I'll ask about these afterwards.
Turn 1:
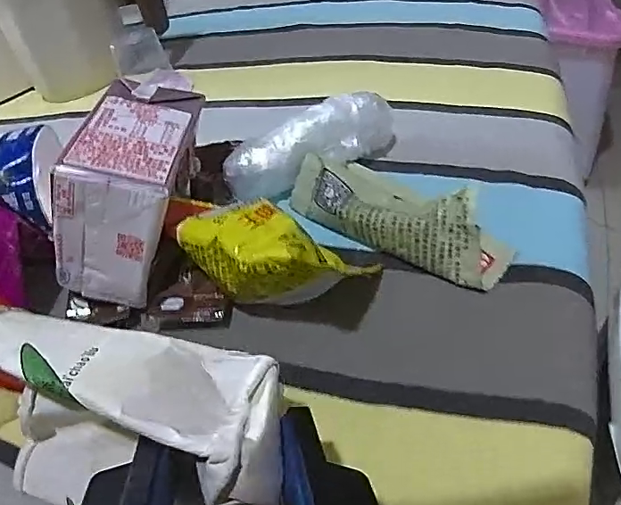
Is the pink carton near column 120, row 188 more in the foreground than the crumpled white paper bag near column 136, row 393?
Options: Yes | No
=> No
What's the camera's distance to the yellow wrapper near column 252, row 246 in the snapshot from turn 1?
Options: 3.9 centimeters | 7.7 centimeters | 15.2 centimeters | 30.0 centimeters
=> 15.2 centimeters
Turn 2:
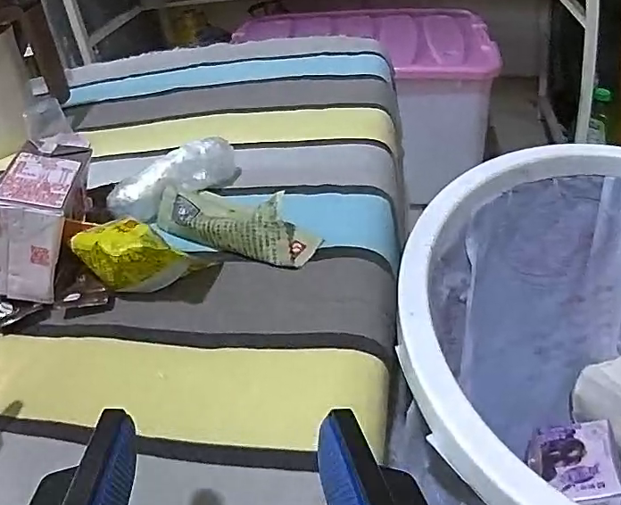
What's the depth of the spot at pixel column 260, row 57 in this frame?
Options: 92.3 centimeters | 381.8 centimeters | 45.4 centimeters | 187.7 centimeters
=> 45.4 centimeters
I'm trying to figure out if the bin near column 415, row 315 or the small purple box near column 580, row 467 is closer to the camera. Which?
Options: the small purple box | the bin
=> the bin
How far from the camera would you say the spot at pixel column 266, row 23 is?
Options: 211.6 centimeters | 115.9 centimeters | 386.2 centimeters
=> 115.9 centimeters
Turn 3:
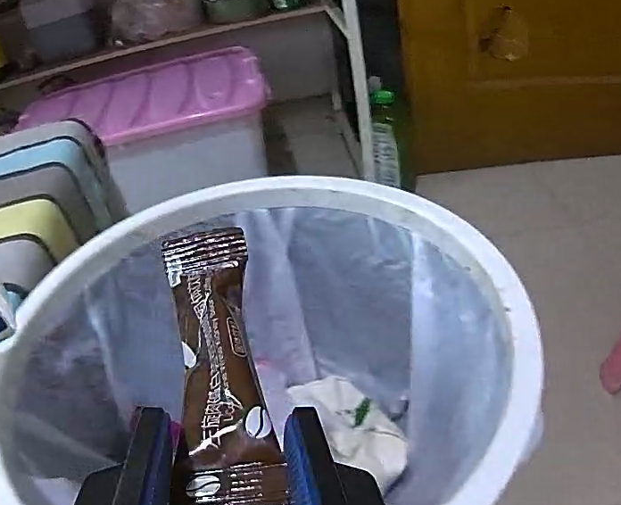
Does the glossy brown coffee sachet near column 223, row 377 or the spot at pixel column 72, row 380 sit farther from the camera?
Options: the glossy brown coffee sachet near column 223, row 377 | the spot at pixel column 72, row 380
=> the spot at pixel column 72, row 380
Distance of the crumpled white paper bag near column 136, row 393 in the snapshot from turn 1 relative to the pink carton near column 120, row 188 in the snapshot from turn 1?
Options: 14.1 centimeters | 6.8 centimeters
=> 6.8 centimeters
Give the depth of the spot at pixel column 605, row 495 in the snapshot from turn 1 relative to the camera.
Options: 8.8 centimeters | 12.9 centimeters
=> 12.9 centimeters
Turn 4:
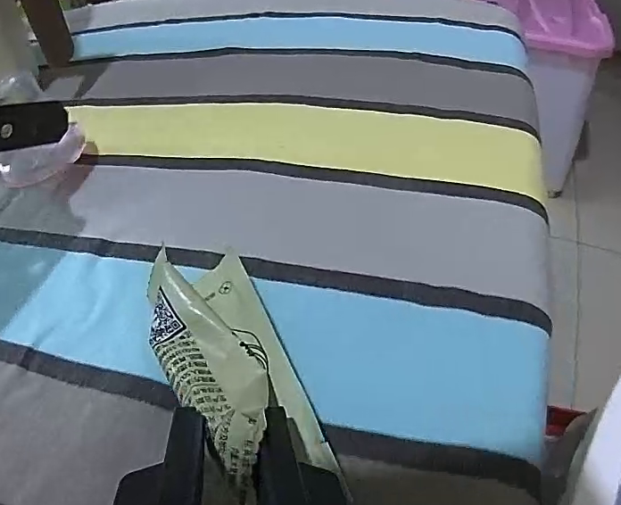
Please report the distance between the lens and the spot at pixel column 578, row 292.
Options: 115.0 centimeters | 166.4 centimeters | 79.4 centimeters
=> 79.4 centimeters
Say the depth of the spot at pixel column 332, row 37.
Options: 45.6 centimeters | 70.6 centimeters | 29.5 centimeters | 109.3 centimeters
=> 29.5 centimeters
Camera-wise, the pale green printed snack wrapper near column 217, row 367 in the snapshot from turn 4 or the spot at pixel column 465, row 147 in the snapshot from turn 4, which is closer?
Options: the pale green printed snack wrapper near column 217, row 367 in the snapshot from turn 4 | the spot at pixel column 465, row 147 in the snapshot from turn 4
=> the pale green printed snack wrapper near column 217, row 367 in the snapshot from turn 4
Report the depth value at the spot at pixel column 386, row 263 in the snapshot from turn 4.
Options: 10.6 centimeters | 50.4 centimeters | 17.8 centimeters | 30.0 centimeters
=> 17.8 centimeters
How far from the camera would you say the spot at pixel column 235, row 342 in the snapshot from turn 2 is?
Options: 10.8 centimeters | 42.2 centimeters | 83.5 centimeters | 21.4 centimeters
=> 21.4 centimeters
